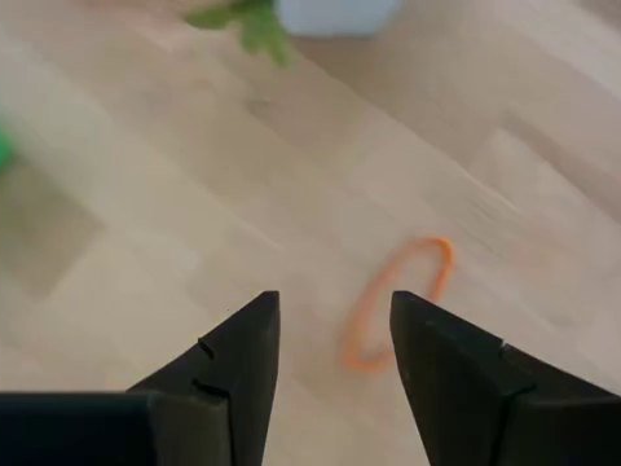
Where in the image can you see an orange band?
[445, 259]

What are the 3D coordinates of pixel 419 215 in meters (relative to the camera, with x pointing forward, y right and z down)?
(0.221, 0.057, -0.009)

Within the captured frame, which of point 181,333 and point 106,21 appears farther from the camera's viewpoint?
point 106,21

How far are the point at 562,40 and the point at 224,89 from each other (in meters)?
0.20

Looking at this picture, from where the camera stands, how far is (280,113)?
0.23 meters

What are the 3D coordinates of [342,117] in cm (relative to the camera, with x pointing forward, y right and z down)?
(22.9, 1.7, -6.3)

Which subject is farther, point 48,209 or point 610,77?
point 610,77

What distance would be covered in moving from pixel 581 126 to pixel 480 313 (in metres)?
0.12

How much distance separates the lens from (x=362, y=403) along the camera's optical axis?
199 millimetres

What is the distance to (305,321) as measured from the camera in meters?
0.20

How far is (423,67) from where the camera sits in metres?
0.24

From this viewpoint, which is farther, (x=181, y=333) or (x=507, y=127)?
(x=507, y=127)

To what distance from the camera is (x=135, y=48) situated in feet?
0.75

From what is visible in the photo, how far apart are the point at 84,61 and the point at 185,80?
5.7 cm

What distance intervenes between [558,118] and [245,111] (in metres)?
0.17

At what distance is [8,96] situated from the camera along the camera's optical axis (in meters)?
0.21

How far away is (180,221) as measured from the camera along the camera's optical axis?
21.0cm

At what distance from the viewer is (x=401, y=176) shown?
8.84 inches
